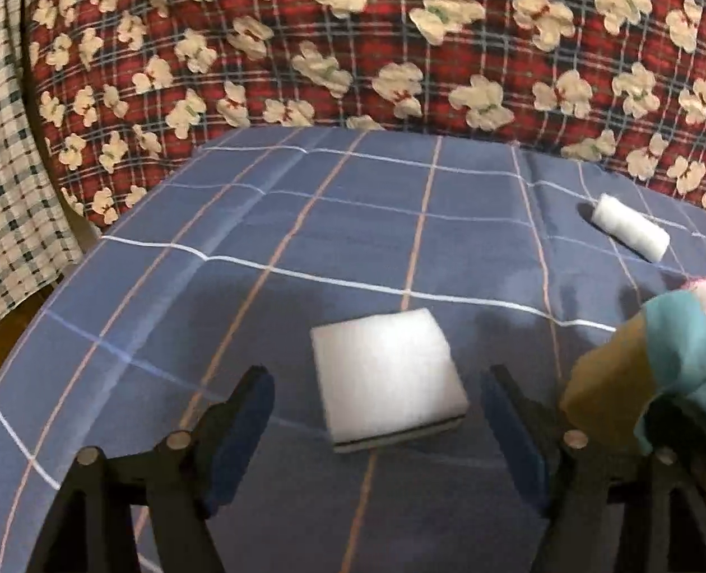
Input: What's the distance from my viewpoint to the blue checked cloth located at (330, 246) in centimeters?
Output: 23.3
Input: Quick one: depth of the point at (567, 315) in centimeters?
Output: 18.1
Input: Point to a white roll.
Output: (631, 227)
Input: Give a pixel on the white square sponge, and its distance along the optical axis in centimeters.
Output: (388, 378), 13.3 centimetres
